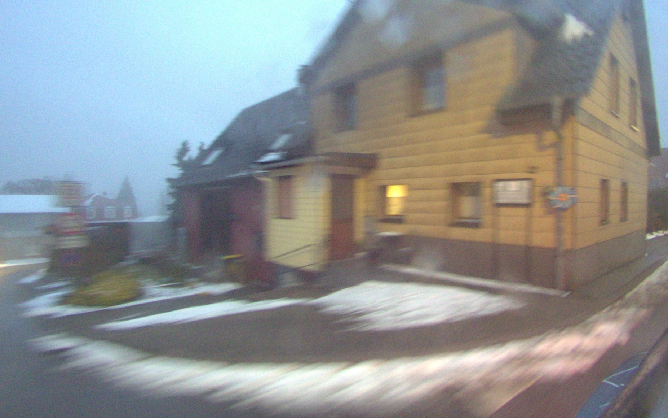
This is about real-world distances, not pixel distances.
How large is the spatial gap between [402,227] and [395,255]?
660mm

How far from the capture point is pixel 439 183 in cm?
792

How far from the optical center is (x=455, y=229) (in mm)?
7660

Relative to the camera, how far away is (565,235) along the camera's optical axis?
6.15 m

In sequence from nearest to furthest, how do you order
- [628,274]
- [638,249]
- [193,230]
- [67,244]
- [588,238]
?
1. [588,238]
2. [628,274]
3. [67,244]
4. [638,249]
5. [193,230]

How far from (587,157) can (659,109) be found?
684cm

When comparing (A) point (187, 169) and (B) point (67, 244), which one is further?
(A) point (187, 169)

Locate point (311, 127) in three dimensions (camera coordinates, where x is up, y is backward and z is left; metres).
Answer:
(2.47, -11.21, 0.71)

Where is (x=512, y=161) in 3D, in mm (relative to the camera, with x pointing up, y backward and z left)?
(851, -6794, -3354)

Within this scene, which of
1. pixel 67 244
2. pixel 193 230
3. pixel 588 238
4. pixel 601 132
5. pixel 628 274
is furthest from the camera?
pixel 193 230

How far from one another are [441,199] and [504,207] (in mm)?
1354

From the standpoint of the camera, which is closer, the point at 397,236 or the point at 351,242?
the point at 397,236

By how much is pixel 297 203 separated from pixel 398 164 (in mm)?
2723

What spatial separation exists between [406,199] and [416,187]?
14.8 inches

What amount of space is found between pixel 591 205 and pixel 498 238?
1.72 metres

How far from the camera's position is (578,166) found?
6030 millimetres

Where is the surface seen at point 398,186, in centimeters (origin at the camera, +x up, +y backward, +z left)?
(65, -1054, -190)

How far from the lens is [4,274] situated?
8.51 metres

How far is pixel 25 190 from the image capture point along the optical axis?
8.76 metres

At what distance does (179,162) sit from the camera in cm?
3304

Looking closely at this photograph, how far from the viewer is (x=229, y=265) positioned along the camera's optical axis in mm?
13858

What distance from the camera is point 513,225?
6772 mm

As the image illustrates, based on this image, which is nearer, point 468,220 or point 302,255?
point 468,220
